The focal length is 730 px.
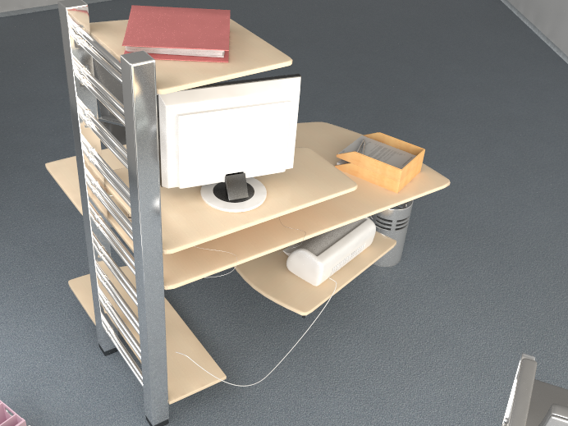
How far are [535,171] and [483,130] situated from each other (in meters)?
0.58

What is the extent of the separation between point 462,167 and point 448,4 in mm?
3115

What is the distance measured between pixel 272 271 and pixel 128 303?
67cm

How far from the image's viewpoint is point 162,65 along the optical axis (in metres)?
2.20

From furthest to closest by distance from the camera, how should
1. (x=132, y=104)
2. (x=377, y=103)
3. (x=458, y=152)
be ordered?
(x=377, y=103) > (x=458, y=152) > (x=132, y=104)

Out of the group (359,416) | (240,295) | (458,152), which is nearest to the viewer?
(359,416)

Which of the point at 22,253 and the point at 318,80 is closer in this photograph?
the point at 22,253

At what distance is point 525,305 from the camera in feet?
12.0

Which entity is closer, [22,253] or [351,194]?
[351,194]

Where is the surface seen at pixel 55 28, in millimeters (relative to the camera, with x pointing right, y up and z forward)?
(-1917, 1547, 6125)

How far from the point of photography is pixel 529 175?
15.5 feet

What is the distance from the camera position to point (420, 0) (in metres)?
7.31

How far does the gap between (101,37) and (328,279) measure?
4.93 feet

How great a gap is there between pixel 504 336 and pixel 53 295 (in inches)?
85.4

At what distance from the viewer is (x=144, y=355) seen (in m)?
2.67

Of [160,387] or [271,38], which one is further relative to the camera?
[271,38]

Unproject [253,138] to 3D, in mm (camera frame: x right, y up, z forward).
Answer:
(-110, 266, 2607)

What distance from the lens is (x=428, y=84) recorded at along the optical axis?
5.73 metres

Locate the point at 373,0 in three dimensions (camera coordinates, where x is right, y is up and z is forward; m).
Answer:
(0.87, 2.08, 7.22)

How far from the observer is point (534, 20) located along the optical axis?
6.85 metres

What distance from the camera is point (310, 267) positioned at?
10.5ft

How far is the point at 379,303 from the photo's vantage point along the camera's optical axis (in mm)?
3600

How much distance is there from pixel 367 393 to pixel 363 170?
0.96 m
